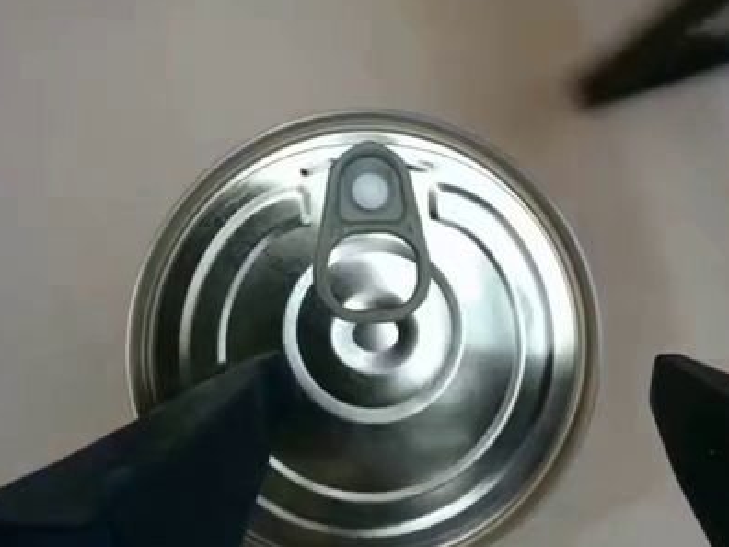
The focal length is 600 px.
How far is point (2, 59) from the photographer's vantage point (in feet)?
0.376

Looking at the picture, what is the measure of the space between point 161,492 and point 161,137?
0.072 m

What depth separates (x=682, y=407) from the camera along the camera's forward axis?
9.4cm

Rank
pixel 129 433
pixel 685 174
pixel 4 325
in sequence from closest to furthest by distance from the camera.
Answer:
pixel 129 433 < pixel 4 325 < pixel 685 174

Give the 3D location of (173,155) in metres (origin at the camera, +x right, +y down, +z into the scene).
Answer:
(-0.037, -0.023, 0.119)

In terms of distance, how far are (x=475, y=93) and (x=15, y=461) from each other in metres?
0.117

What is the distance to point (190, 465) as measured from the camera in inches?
3.09

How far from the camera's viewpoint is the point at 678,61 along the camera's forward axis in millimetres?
135

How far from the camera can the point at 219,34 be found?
0.394 feet

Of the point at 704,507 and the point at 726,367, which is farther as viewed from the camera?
the point at 726,367

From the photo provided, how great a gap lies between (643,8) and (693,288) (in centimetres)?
6.5

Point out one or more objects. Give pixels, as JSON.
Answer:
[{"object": "pull-tab tin", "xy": [367, 337]}]

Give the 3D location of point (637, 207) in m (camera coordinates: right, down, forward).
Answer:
(0.062, -0.015, 0.133)

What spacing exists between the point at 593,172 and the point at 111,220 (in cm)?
10.1

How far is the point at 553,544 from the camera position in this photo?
0.427ft

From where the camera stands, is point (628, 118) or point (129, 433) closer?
point (129, 433)

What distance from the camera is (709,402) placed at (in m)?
0.086

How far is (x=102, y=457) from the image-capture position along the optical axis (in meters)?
0.070
